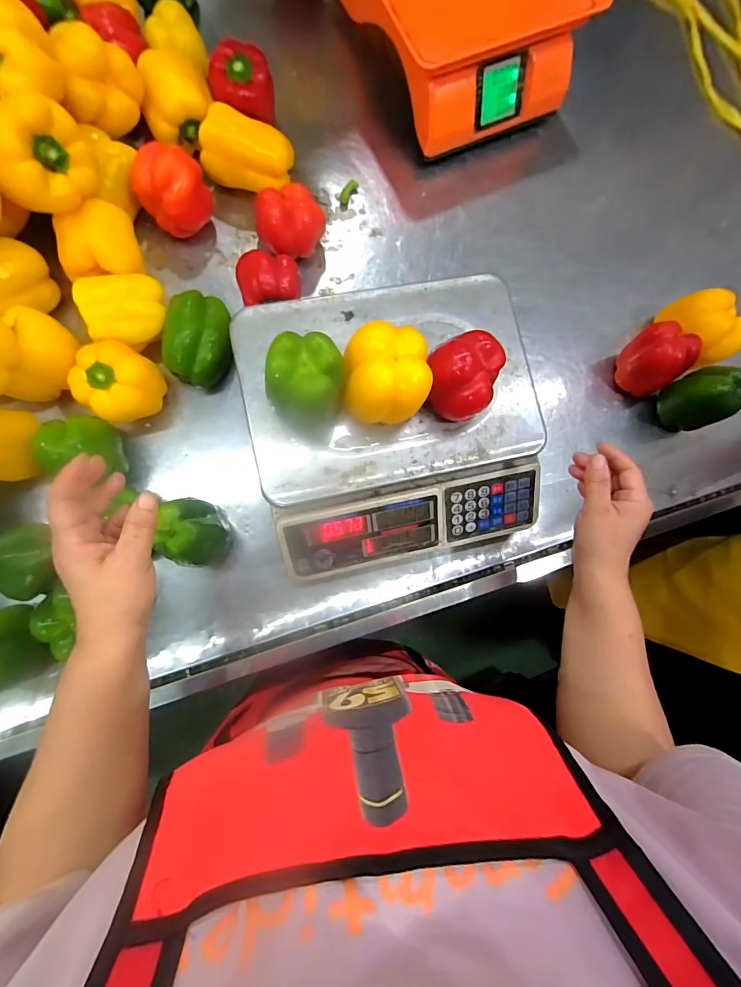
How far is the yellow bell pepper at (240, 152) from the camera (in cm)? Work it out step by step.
Opposite edges: (198, 133), (290, 177)
Real size ≈ 13.3 cm
Apparent size = sqrt((290 - 198)^2 + (177 - 133)^2) = 102 px
Focal length ≈ 420 px
Distance = focal length * real size / apparent size = 420 * 13.3 / 102 = 54.8 cm
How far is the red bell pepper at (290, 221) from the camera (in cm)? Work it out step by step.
Opposite edges: (295, 182), (295, 259)
Real size ≈ 10.1 cm
Apparent size = 259 - 182 = 77 px
Distance = focal length * real size / apparent size = 420 * 10.1 / 77 = 55.1 cm
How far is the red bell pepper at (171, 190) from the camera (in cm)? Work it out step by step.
Opposite edges: (139, 149), (205, 226)
Real size ≈ 12.8 cm
Apparent size = sqrt((205 - 139)^2 + (226 - 149)^2) = 101 px
Distance = focal length * real size / apparent size = 420 * 12.8 / 101 = 53.2 cm
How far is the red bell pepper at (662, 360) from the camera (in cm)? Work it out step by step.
Opposite edges: (622, 394), (693, 334)
Real size ≈ 12.6 cm
Apparent size = sqrt((693 - 622)^2 + (394 - 334)^2) = 93 px
Distance = focal length * real size / apparent size = 420 * 12.6 / 93 = 56.9 cm
